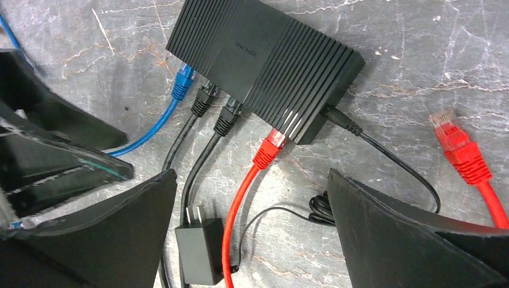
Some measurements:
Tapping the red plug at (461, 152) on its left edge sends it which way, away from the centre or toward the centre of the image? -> away from the centre
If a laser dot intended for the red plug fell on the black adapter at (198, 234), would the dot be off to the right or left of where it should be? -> left
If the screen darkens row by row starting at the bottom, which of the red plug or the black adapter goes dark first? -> the black adapter
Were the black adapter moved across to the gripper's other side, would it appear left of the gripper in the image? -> no
